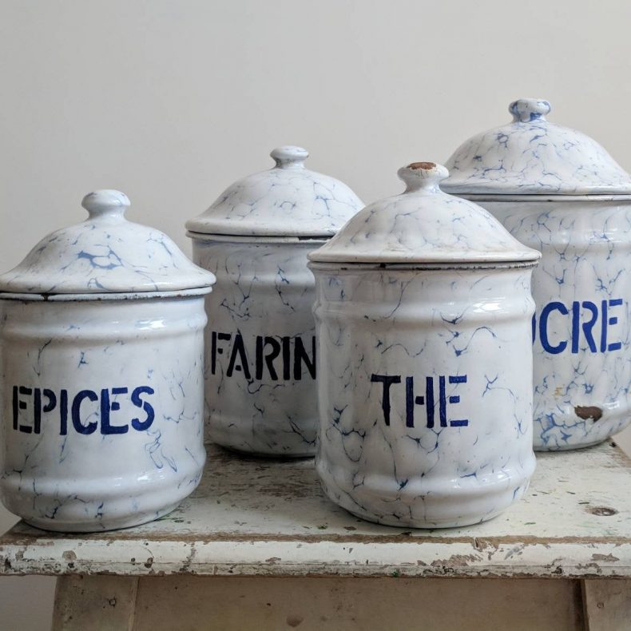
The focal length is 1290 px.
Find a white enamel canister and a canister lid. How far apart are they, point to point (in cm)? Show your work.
White enamel canister: at (424, 360), depth: about 60.3 cm
Canister lid: at (423, 228), depth: about 60.9 cm
Difference in the image plane: about 6.2 cm
Depth difference = 60.9 - 60.3 = 0.6 cm
Distance = sqrt(difference in the image plane^2 + depth difference^2) = sqrt(6.2^2 + 0.6^2) = 6.2 cm
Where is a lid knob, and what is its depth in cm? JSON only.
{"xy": [105, 203], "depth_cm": 63.1}
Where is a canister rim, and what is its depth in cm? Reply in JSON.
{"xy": [420, 265], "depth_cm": 59.5}
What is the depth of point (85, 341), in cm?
60.0
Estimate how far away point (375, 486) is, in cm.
61.6
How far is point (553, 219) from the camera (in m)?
0.71
